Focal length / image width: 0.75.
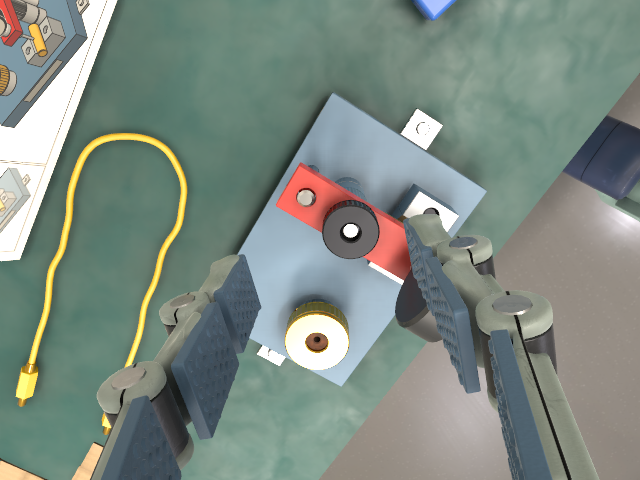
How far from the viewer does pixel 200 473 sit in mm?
473

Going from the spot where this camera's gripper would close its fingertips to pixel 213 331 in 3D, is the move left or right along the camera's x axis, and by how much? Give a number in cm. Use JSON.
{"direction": "left", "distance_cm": 3.4}

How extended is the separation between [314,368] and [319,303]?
0.161ft

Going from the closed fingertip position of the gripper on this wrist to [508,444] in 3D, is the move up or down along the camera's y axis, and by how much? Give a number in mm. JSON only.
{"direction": "down", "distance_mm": 19}

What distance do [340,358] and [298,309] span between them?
48 mm

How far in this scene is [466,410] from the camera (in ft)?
4.595

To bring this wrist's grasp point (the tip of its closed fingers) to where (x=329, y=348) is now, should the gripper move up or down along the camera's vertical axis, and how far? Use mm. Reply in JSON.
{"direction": "down", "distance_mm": 64}

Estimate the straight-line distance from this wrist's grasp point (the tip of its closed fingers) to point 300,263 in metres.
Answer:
0.204

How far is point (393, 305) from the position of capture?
0.382 metres

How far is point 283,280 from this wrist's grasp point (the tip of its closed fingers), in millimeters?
211

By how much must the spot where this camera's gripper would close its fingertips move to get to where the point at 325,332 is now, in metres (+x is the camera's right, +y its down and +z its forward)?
(0.001, 0.051, 0.182)

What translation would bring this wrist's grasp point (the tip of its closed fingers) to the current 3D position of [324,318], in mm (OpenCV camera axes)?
(0, 40, 179)

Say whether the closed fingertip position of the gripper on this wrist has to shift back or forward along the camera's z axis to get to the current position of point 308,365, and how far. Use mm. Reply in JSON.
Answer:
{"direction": "forward", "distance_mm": 192}

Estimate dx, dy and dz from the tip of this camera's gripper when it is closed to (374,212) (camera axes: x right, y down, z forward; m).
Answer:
(0.029, -0.033, 0.113)

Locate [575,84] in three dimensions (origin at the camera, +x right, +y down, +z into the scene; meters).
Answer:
(0.183, -0.111, 0.344)

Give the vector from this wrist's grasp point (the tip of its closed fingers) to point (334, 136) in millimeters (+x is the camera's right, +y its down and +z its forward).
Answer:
(7, -90, 170)

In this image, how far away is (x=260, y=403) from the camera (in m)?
0.443

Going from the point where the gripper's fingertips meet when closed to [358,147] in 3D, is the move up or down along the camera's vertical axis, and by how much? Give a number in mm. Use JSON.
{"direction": "up", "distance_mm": 82}

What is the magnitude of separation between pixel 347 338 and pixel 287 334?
4.4 centimetres

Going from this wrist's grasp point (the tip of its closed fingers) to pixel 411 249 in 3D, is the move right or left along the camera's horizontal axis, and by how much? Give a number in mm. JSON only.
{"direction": "right", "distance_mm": 31}
